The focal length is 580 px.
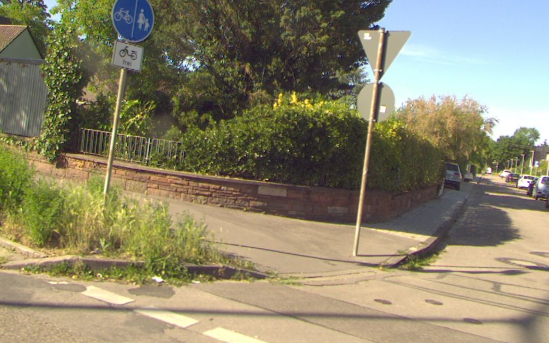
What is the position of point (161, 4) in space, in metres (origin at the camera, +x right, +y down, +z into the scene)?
(-5.14, -7.32, 25.72)

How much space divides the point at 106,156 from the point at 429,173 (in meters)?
13.0

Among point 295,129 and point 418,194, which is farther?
point 418,194

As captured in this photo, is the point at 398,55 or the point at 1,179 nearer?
the point at 1,179

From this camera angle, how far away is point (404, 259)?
9.10 meters

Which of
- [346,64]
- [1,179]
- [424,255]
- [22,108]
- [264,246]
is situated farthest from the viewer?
[346,64]

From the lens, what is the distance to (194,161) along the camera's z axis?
34.1 feet

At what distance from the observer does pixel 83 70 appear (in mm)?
10959

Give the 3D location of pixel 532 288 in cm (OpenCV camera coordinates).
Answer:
(365, 159, 867)

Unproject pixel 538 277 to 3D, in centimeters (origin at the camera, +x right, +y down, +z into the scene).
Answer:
(410, 158, 955)

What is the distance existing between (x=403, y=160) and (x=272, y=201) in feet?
13.9

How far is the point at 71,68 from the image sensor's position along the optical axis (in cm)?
1092

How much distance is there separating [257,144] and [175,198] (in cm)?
174

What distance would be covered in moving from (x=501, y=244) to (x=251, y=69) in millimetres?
14635

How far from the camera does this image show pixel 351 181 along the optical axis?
1149 cm

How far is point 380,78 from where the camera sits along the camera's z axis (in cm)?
875

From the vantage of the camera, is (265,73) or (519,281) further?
(265,73)

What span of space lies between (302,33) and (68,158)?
18.4 meters

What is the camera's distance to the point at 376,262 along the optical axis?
8825mm

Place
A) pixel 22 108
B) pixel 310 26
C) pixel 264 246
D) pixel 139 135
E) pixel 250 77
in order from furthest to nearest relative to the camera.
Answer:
pixel 250 77 > pixel 310 26 > pixel 22 108 > pixel 139 135 > pixel 264 246

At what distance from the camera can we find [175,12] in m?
27.8

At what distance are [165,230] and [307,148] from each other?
15.5 ft

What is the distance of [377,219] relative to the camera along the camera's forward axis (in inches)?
489
